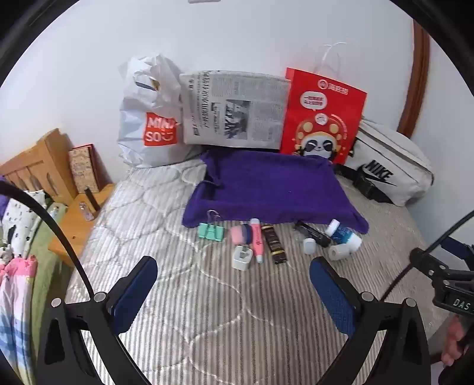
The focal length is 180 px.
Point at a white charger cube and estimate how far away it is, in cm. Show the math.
Location: (243, 258)
Edges: (237, 269), (245, 245)
Size in pixels = √((245 - 237)² + (269 - 245)²) = 25 px
Actual size ≈ 4.0 cm
Distance from the camera = focal length · actual size / size in pixels = 180 · 4.0 / 25 = 28.8 cm
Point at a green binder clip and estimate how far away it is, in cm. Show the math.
Location: (211, 232)
Edges: (209, 239), (214, 210)
Size in pixels = √((214 - 209)² + (239 - 210)²) = 29 px
Actual size ≈ 5.4 cm
Distance from the camera = focal length · actual size / size in pixels = 180 · 5.4 / 29 = 33.5 cm
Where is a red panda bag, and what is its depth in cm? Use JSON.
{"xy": [321, 118], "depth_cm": 40.4}
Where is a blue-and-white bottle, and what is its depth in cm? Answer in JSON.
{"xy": [345, 235], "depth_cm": 29.1}
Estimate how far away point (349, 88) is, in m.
0.330
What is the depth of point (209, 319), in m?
0.217
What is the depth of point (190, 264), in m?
0.279
